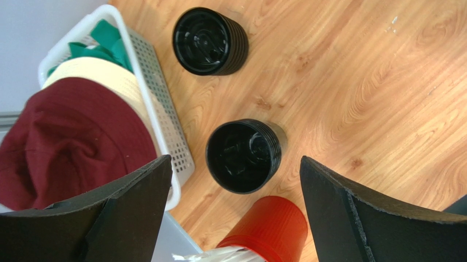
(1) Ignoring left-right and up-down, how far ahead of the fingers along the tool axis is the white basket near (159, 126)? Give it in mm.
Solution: Approximately 160 mm.
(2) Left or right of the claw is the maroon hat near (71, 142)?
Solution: Looks like left.
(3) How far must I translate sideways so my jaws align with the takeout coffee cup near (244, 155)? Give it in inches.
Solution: Roughly 0.4 in right for the takeout coffee cup near (244, 155).
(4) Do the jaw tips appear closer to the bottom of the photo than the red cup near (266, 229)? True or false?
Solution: False.
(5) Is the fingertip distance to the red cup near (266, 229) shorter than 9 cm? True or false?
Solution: false
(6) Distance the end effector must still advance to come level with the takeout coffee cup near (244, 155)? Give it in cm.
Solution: Approx. 11.9 cm.
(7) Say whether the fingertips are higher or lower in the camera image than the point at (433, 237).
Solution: In the camera image, the fingertips appear higher than the point at (433, 237).
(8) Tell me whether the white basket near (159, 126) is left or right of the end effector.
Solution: The answer is left.
